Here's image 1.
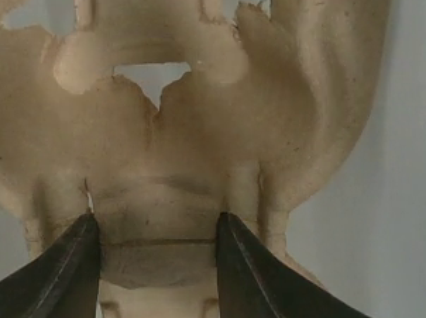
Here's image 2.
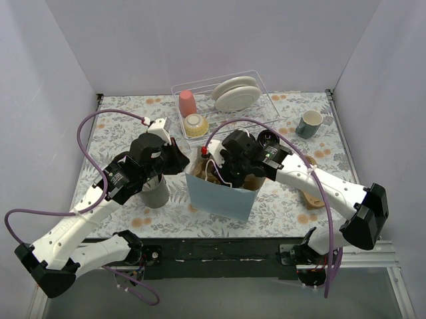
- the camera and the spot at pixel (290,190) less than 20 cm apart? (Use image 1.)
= Yes
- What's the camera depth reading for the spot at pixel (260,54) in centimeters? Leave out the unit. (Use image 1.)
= 14.1
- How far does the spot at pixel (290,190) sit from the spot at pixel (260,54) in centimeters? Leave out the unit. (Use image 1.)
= 3.6
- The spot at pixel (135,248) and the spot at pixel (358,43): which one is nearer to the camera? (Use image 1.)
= spot at pixel (358,43)
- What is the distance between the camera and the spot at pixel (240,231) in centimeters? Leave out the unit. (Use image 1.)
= 12.9
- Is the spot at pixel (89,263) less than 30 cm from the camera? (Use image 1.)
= Yes
